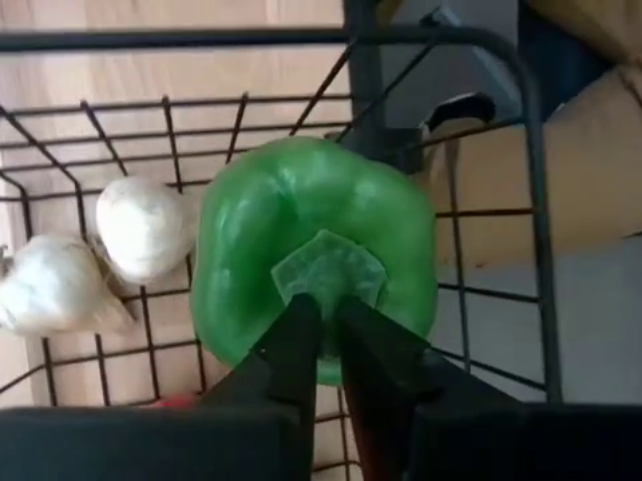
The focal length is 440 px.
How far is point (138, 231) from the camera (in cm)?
18.8
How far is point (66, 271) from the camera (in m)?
0.19
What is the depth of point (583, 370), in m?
1.17
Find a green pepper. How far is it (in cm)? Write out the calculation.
Pixel: (314, 214)
Edge pixels: (196, 243), (435, 277)
Apparent size = √((435 − 196)² + (277 − 243)²) = 241 px
Physical size ≈ 6.6 cm
Depth = focal length × physical size / apparent size = 440 × 6.6 / 241 = 12.0 cm
